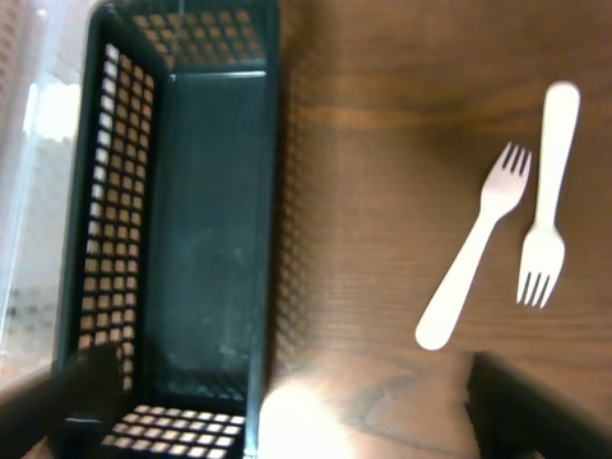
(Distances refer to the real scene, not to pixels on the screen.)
Between the point at [570, 207] and the point at [270, 376], how far is it?
Answer:
24.8 centimeters
What's the z-distance of the point at [298, 254] from the camera?
Answer:
31.7 centimeters
what is distance between the point at [499, 305] and the point at [298, 254]
Answer:
14.7 centimeters
Guess how far the point at [270, 376] is from the lens.
Answer:
31.1 centimeters
How far is the point at [376, 31] from the point at [480, 145]?
Answer:
12.1 centimeters
Which one's further back, the point at [570, 207] or the point at [520, 408]?
Answer:
the point at [570, 207]
camera to the point at [376, 31] distance pls
Answer:
32.7 centimeters
